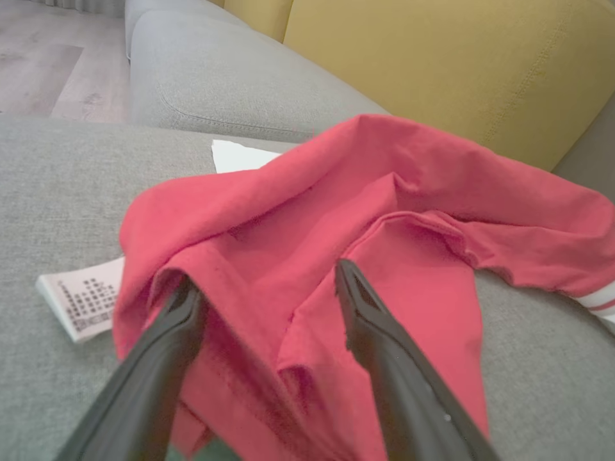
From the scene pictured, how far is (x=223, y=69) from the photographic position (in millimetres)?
571

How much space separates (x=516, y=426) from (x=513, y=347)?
4.7 centimetres

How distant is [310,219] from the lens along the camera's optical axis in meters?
0.171

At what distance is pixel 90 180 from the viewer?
16.9cm

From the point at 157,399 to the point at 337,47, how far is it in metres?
1.187

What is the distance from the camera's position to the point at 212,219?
0.117 m

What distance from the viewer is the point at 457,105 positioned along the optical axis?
0.698m

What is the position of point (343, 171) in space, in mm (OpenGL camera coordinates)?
(21, 34, -191)

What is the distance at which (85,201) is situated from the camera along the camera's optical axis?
0.154 m

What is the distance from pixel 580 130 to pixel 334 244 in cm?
85.8

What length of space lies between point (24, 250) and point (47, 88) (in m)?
1.459

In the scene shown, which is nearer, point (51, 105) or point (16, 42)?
point (51, 105)

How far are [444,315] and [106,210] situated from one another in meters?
0.182

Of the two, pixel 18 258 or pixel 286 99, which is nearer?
pixel 18 258

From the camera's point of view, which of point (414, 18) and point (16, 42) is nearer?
point (414, 18)

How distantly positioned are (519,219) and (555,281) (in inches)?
1.80

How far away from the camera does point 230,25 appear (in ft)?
3.652

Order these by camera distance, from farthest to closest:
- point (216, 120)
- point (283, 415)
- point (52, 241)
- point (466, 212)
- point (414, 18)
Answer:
point (414, 18), point (216, 120), point (466, 212), point (52, 241), point (283, 415)

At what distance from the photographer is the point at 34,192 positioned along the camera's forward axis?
0.483 ft

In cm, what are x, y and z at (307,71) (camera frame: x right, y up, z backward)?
(0.0, 39.6, -80.2)

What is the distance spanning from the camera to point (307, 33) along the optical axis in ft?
4.044

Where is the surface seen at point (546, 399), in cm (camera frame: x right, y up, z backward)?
(11.3, -8.0, -15.3)

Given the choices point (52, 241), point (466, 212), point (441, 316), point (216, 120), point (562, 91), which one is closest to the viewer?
point (52, 241)
